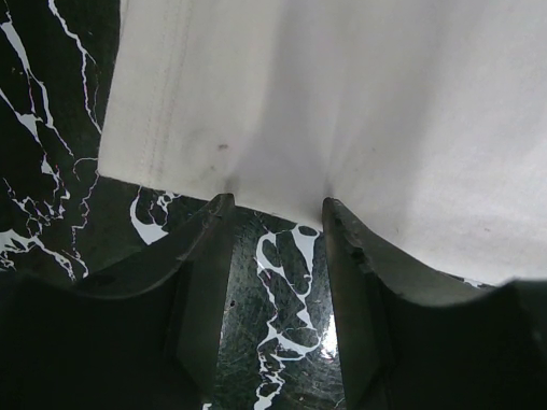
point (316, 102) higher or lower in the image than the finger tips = higher
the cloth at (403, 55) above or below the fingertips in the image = above
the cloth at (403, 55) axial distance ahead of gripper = 22 millimeters
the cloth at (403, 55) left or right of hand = right
